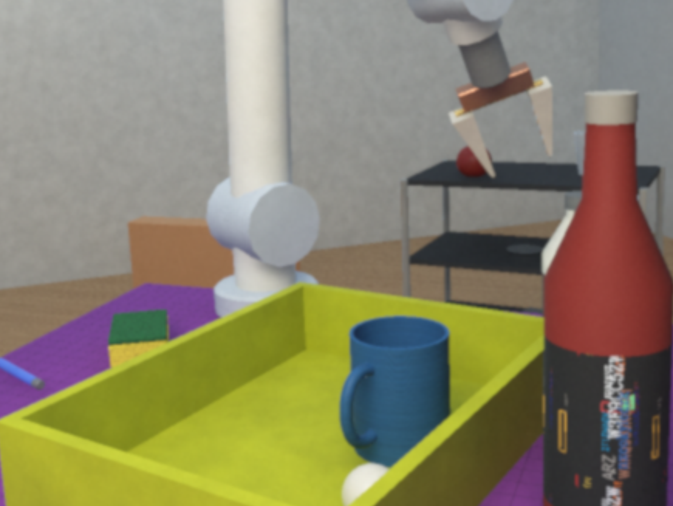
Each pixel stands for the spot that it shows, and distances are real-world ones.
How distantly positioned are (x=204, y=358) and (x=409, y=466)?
1.033ft

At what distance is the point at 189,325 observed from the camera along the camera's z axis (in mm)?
1086

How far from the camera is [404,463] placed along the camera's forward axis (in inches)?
22.79

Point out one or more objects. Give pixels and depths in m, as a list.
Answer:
- bottle (607, 369): 0.543 m
- mug (395, 386): 0.705 m
- sponge (136, 335): 0.961 m

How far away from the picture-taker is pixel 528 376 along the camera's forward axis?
73.7 centimetres

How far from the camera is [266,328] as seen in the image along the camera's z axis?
91.8cm

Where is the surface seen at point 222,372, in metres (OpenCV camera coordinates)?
(-0.110, 0.114, 0.862)

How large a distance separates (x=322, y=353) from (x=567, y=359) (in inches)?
17.57

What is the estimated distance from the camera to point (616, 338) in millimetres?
537

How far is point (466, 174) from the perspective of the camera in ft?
6.78

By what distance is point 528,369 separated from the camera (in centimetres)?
73.6

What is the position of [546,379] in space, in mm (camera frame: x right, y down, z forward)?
(132, 80, 579)

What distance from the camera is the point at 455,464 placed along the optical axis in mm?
628
